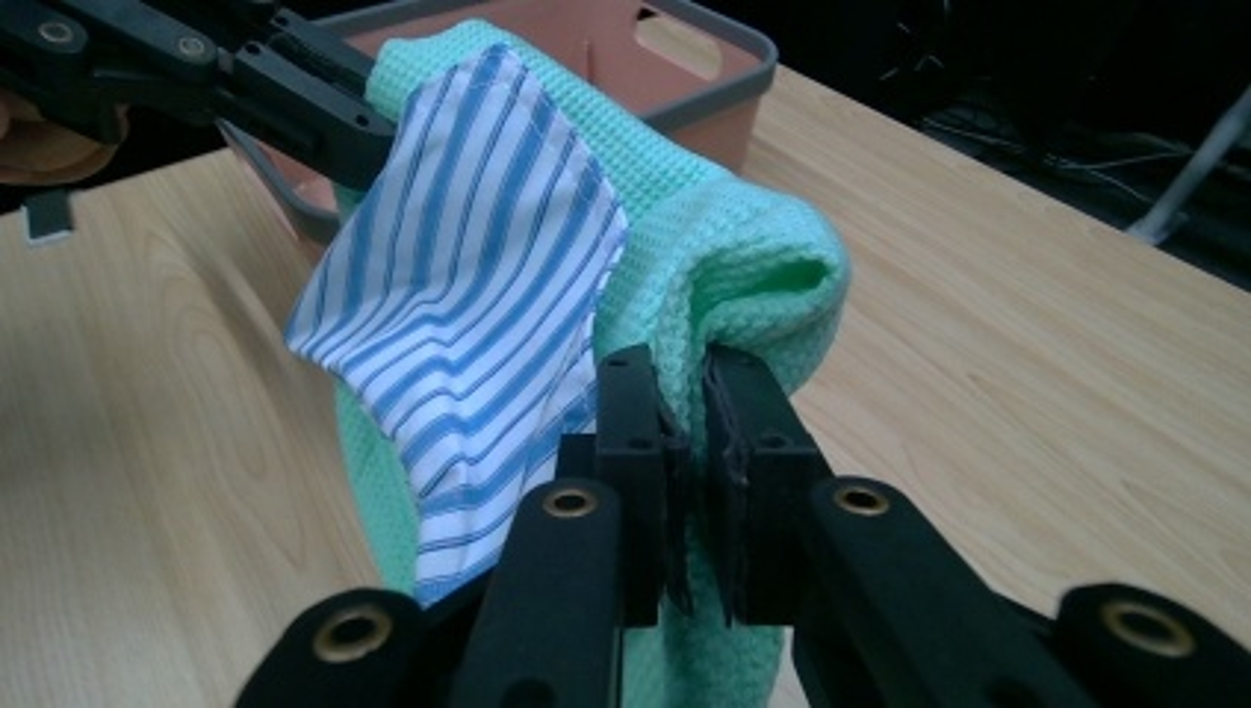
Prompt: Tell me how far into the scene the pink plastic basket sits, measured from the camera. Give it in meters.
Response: 0.409 metres

